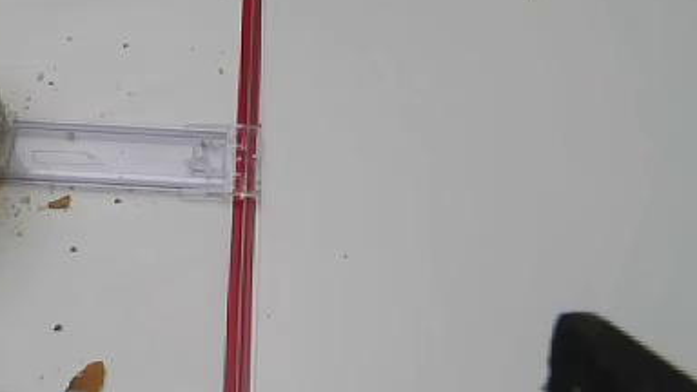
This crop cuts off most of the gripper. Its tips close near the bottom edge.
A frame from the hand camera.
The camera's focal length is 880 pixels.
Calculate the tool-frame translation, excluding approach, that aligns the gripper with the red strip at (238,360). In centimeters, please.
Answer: Right 0.2 cm, down 13.3 cm.
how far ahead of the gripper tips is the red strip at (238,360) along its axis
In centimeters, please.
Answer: 18.8 cm.
